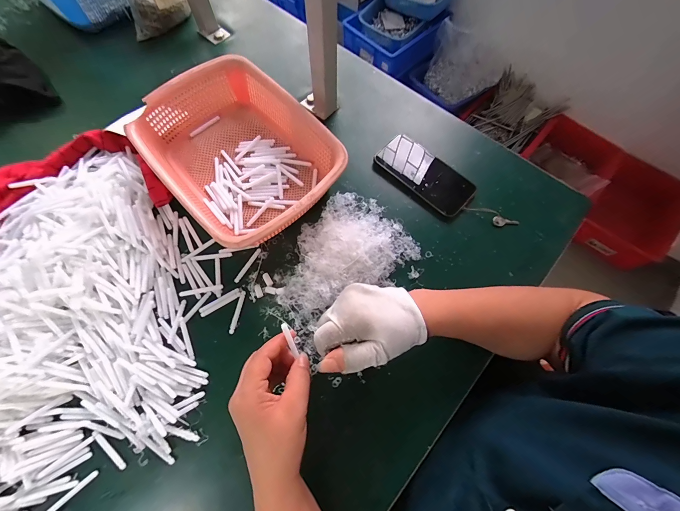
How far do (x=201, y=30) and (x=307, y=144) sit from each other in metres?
0.358

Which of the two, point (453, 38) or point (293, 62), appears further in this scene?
point (453, 38)

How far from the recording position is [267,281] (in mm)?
410

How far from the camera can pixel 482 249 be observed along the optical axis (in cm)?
42.8

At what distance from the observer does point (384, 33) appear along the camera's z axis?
114.1 centimetres

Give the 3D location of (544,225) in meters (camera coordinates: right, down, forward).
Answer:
(0.306, -0.045, 0.432)

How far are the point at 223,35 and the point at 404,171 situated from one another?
1.516 ft

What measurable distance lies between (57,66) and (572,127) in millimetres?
1585

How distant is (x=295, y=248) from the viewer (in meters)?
0.428

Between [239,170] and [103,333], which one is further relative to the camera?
[239,170]

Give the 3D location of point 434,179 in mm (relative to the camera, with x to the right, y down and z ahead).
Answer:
(148, -119, 451)

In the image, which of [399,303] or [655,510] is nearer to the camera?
[655,510]

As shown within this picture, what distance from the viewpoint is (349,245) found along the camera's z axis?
396mm

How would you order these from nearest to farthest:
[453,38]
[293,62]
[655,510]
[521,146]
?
[655,510], [293,62], [453,38], [521,146]

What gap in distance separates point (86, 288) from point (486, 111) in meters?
1.369

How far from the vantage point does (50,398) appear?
352 mm

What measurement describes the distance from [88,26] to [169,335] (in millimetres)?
638

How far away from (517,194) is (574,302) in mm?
194

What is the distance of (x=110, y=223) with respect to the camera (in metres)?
0.411

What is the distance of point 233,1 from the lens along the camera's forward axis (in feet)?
1.932

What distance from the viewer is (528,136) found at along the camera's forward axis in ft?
3.759

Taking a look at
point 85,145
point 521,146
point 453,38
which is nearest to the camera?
point 85,145

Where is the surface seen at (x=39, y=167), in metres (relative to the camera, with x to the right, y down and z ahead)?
(-0.465, -0.135, 0.445)
